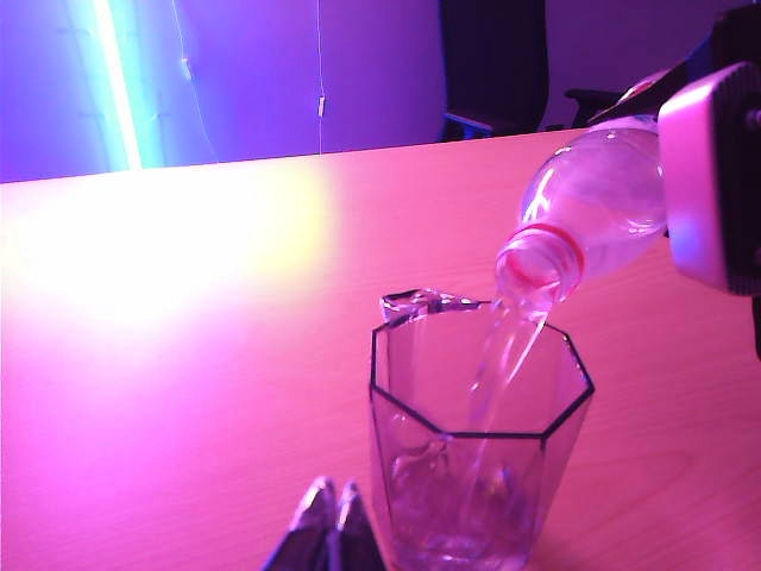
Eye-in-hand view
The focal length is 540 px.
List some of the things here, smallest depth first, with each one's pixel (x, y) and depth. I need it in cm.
- neon light tube: [106, 25], 152.5 cm
- black office chair: [496, 60], 164.5 cm

